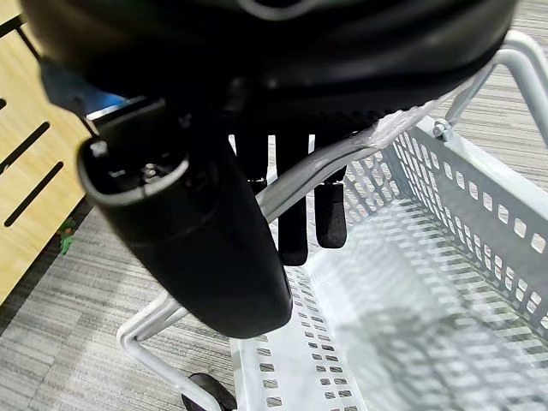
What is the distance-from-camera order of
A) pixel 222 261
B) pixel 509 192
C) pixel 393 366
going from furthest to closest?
pixel 393 366 > pixel 509 192 > pixel 222 261

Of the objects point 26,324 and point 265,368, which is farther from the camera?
point 26,324

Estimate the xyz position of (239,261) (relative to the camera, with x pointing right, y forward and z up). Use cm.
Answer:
(-0.9, 6.8, -1.3)

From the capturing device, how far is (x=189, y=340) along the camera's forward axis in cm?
59.1

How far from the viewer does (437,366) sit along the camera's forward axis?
11.53 inches

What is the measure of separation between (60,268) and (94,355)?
0.29m

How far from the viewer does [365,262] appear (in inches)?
15.65

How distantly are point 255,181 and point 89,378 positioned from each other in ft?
2.30

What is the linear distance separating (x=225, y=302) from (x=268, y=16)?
2.73 inches

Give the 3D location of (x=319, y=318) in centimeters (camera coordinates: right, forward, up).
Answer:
(6.7, 37.5, -15.3)

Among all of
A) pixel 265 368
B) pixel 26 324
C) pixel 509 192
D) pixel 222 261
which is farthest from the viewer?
pixel 26 324

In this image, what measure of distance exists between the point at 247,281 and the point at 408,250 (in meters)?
0.36

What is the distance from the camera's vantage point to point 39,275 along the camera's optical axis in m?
0.71

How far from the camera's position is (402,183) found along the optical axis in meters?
0.36

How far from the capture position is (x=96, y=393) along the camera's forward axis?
0.55 metres

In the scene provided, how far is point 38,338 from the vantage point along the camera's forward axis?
618mm

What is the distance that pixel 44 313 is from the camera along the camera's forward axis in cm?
65.3

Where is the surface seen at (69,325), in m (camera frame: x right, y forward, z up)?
(-0.498, 0.632, -0.275)

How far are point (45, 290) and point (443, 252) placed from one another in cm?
91.3

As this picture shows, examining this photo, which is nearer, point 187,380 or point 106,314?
point 187,380

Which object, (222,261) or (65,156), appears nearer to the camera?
(222,261)

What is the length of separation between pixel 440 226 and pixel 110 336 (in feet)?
2.35

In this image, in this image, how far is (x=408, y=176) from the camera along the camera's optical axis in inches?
13.05
